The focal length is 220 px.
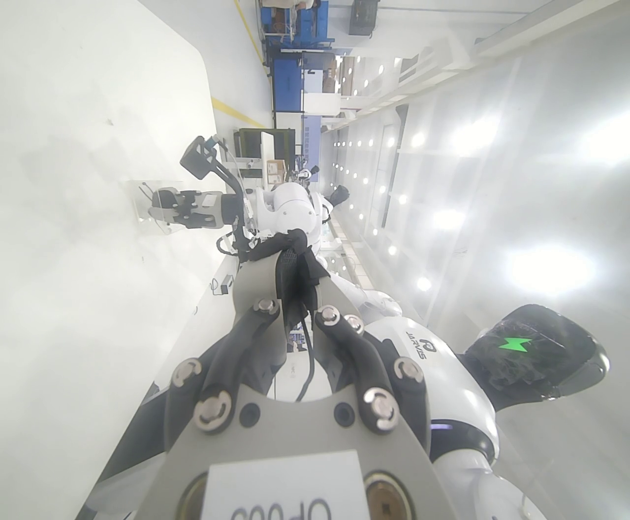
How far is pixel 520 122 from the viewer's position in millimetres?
3934

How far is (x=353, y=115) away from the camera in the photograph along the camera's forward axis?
6.592 meters

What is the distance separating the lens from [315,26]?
4516 millimetres

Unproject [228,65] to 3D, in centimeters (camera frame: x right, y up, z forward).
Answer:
(-96.5, 248.6, 282.7)

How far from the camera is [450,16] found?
4.349 m

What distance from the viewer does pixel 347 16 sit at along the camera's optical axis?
4460 millimetres

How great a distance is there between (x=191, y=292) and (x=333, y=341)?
0.561 metres

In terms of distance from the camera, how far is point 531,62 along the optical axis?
387.0 cm

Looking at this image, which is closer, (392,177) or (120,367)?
(120,367)

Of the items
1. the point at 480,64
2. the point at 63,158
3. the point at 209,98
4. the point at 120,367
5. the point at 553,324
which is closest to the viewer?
the point at 63,158

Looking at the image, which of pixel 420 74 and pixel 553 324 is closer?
pixel 553 324

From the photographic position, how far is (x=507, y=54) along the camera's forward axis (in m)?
4.134

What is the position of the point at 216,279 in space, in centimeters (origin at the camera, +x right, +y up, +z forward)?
(-96.7, -23.3, 244.1)

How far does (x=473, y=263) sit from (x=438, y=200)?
5.266 ft

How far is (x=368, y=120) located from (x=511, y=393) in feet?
25.272

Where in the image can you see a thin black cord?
(311,355)

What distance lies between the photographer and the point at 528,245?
3.753m

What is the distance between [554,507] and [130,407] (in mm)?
5410
